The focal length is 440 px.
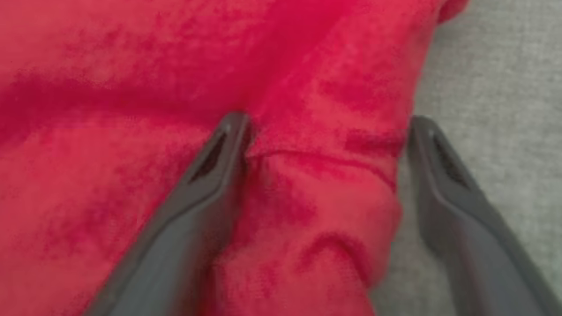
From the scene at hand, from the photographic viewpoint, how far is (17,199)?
0.092 m

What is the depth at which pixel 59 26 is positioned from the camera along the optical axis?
9.8 cm

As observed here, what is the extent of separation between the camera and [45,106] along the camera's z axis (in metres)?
0.097

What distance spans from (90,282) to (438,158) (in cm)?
6.9

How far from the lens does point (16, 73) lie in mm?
96

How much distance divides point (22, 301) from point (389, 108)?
76 mm

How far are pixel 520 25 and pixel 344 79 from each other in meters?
0.053

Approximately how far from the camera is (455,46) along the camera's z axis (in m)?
0.104

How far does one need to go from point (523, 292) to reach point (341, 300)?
1.10 inches

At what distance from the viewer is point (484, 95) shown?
0.316 feet

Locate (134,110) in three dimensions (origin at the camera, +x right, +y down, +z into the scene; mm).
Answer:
(-32, -11, 99)

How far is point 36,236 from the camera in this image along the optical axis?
90 millimetres

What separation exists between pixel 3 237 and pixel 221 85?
51 mm

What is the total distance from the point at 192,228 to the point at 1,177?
1.76 inches

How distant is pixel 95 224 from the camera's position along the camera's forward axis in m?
0.091

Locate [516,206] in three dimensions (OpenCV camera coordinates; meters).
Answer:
(0.048, 0.010, 0.085)

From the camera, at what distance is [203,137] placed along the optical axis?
101 millimetres

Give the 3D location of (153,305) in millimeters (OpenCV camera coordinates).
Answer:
(-18, 21, 69)
